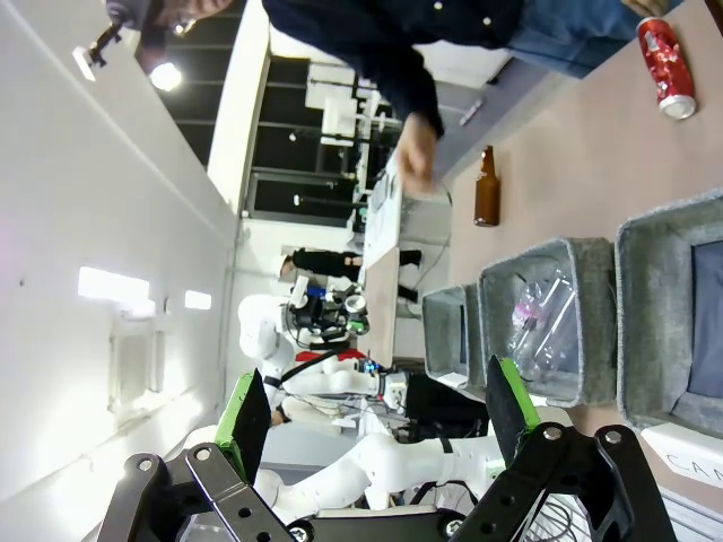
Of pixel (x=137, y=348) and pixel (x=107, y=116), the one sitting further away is pixel (x=137, y=348).
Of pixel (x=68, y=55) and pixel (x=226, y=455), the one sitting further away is pixel (x=68, y=55).
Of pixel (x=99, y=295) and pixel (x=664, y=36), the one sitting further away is pixel (x=99, y=295).
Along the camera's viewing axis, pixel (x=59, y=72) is 1.46 m out.
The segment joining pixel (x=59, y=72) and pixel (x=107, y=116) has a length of 0.56 m.
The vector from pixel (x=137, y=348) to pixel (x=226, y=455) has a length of 2.99 m.
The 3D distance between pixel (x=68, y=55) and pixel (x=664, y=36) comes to 2.37 m.
